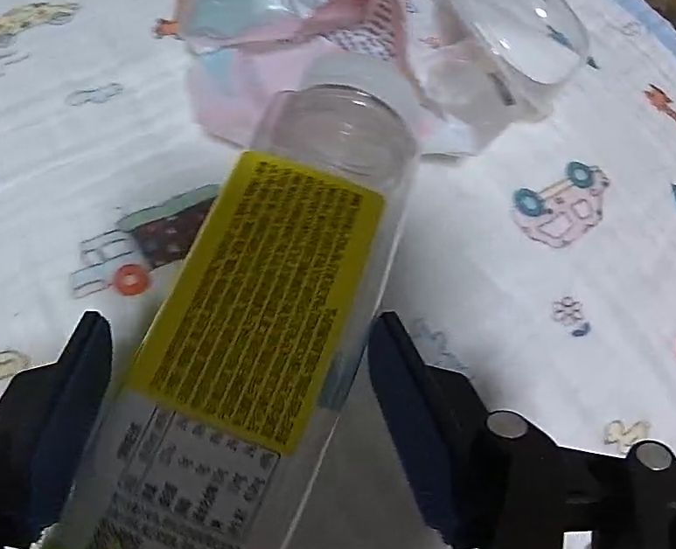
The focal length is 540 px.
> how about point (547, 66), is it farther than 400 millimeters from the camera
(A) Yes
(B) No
B
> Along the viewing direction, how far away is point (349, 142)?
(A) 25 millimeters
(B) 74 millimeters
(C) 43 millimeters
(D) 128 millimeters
D
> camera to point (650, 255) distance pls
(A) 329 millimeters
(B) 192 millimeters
B
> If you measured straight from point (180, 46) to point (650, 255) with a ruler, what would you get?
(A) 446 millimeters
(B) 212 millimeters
B
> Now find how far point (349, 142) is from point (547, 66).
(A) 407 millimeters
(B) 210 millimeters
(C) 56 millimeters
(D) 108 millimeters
D
